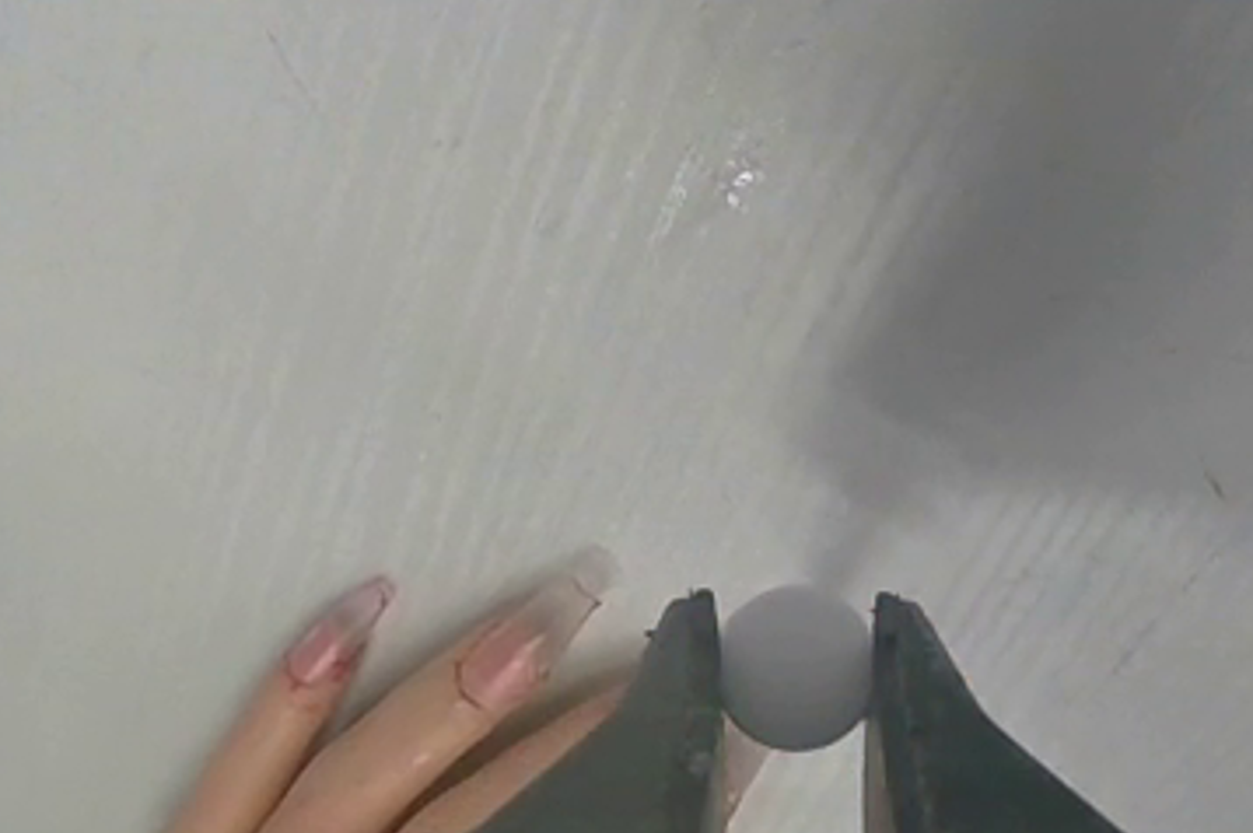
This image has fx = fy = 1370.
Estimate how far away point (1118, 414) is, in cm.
15.7
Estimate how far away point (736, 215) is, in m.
0.16
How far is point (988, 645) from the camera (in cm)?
17.6
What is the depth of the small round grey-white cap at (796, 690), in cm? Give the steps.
Actual span ≈ 1.6 cm
Edges: (796, 586), (796, 750)
Span in the image = 750 - 586 = 164 px
Depth = focal length · actual span / span in the image = 1370 · 1.6 / 164 = 13.4 cm
